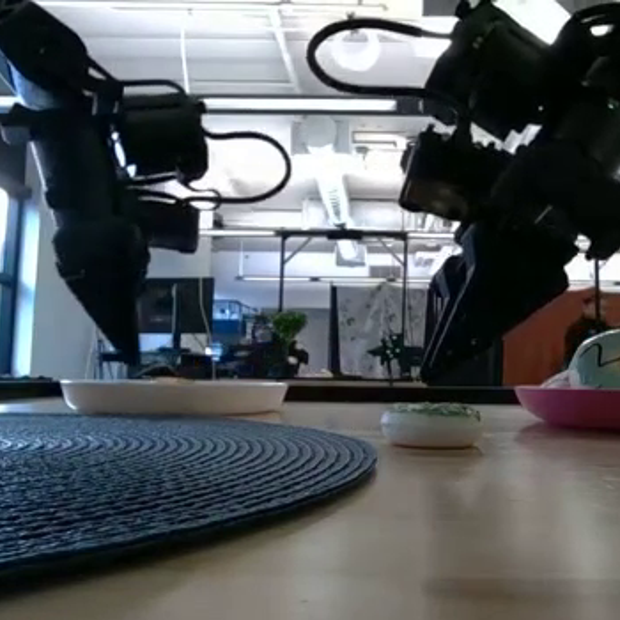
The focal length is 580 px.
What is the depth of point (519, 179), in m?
0.257
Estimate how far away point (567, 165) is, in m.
0.258
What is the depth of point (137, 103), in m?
0.499
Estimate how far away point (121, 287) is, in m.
0.455
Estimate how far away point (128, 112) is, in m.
0.482
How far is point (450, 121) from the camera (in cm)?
31.5
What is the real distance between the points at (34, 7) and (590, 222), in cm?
45.7
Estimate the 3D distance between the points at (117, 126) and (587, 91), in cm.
37.1
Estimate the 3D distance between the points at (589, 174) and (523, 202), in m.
0.070
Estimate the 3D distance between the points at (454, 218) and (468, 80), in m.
0.084
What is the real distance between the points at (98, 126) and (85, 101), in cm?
6.7
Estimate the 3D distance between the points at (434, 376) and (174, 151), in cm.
31.7
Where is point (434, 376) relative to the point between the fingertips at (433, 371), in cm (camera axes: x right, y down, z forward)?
0.3, 0.5, 1.6
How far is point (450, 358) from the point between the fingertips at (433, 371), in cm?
2.2
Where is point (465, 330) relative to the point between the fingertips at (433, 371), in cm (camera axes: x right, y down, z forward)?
1.5, -2.3, -1.9
